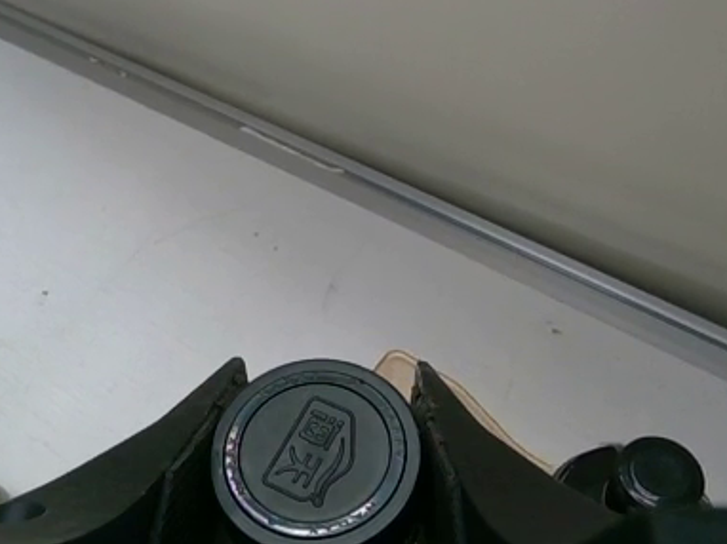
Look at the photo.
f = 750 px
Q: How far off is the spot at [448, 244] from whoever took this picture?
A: Approximately 18.7 inches.
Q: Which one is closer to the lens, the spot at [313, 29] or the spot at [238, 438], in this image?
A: The spot at [238, 438], I think.
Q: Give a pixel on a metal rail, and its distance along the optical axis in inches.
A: [550, 276], 18.4 inches
